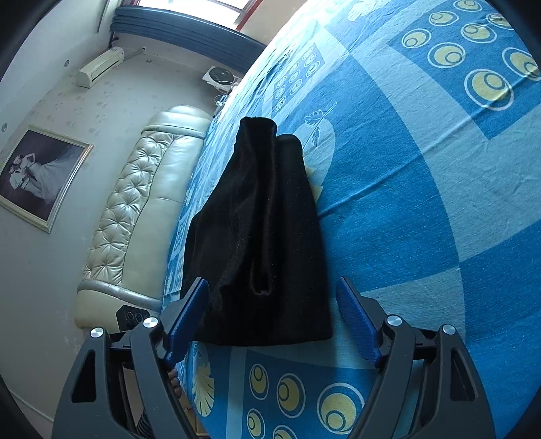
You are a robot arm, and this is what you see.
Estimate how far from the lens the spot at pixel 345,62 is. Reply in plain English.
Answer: The camera is 0.174 m from the spot at pixel 345,62.
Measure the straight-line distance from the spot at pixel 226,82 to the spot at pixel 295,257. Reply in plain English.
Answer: Roughly 2.643 m.
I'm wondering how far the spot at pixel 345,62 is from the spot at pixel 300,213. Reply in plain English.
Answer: Straight line: 0.198 m.
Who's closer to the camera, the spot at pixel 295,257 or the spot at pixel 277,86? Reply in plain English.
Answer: The spot at pixel 295,257 is closest.
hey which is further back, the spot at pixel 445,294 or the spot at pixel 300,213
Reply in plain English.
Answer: Probably the spot at pixel 300,213.
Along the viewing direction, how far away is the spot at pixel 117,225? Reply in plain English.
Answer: That's 1.001 m.
